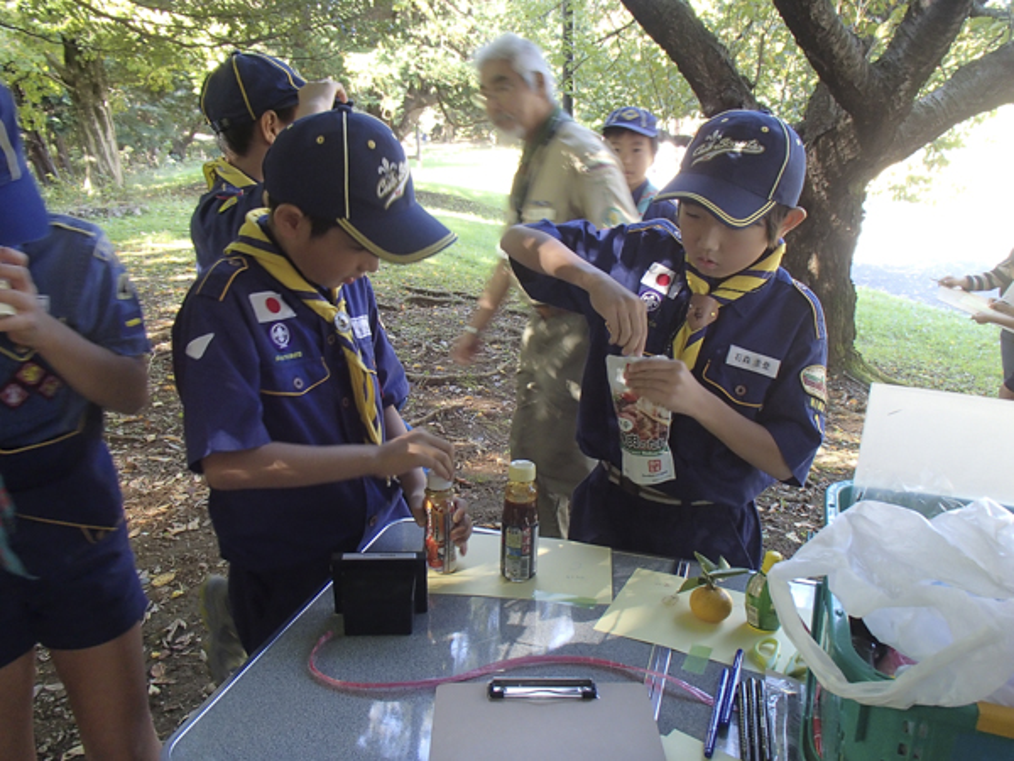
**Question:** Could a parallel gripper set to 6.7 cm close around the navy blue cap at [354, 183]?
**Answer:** No

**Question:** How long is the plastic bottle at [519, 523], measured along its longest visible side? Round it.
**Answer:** 16 cm

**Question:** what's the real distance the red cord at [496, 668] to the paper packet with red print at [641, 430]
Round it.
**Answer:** 38 cm

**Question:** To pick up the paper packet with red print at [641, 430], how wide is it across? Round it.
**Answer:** 7 cm

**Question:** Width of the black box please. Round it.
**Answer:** 11 cm

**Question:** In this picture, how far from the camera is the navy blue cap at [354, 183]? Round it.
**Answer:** 122 cm

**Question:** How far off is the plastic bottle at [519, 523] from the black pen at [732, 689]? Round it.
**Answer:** 34 cm

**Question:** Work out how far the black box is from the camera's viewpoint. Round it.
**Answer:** 115 cm

